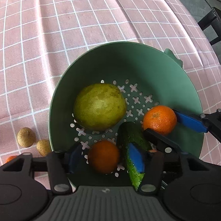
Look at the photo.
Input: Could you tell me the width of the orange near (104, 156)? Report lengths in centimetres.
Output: Something like 3.9 centimetres.
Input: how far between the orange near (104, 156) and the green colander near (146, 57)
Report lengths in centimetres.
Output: 14.1 centimetres
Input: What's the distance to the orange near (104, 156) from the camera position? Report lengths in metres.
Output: That's 0.171 metres.
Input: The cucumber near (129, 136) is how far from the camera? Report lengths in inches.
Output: Around 7.4 inches.
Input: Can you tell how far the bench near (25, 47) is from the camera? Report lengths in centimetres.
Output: Around 21.8 centimetres.
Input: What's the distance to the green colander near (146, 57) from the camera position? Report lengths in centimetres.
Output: Looks like 18.7 centimetres.
